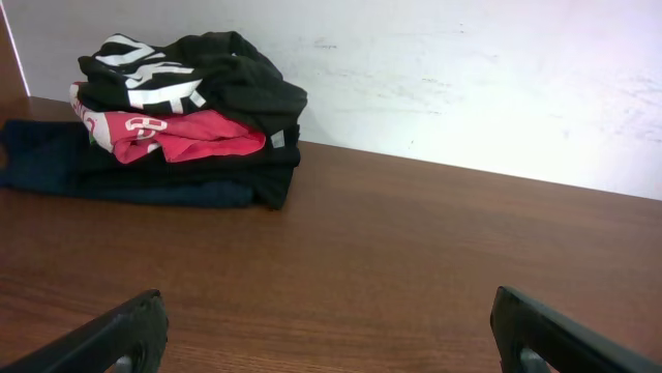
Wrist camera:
depth at the T-shirt at pixel (223,72): 39.0 cm
lens-to-white wall at pixel (467,72) distance: 55.3 cm
pixel (574,148) depth (from camera): 60.9 cm
Euclidean distance the T-shirt at pixel (223,72) to pixel (600,252): 55.1 cm
